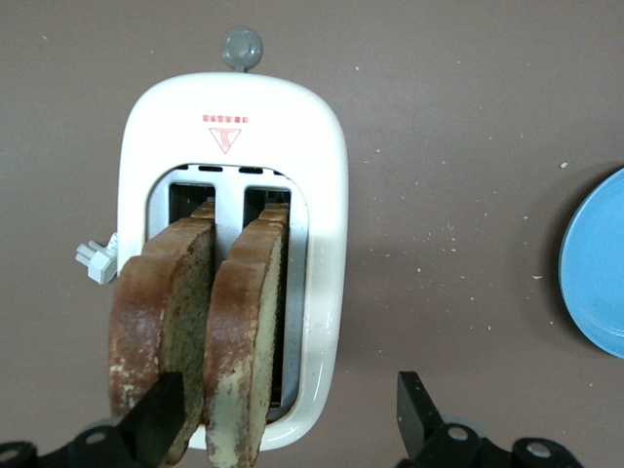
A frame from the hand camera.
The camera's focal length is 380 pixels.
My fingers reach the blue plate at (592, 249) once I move 11 inches to the right, 1 inch up and 8 inches forward.
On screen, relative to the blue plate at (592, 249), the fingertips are lower.
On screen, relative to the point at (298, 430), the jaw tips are higher.
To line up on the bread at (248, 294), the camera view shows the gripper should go up.
